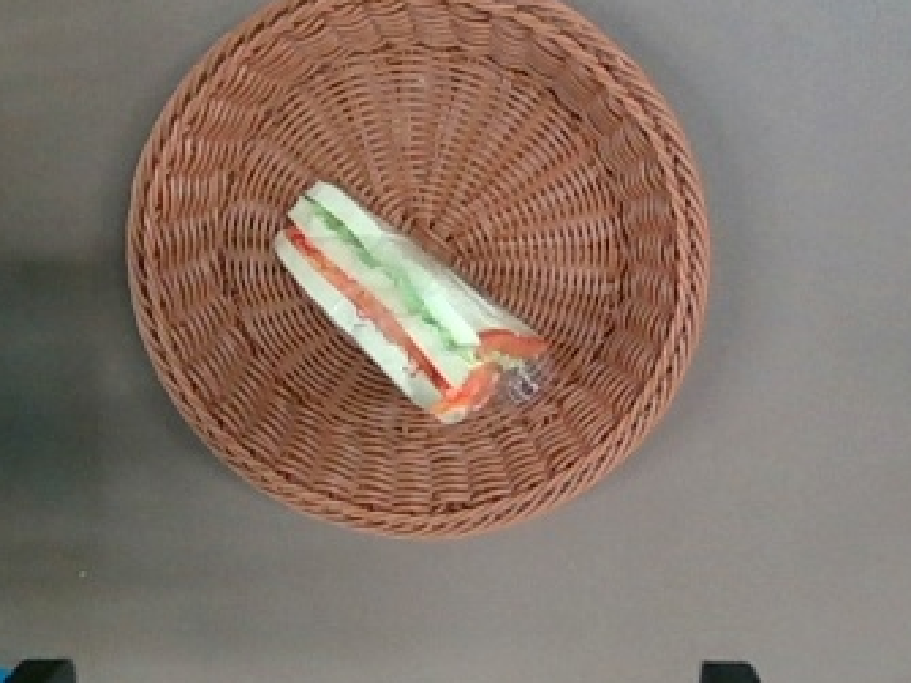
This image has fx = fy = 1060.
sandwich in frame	Yes
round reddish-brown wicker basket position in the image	(218,414)
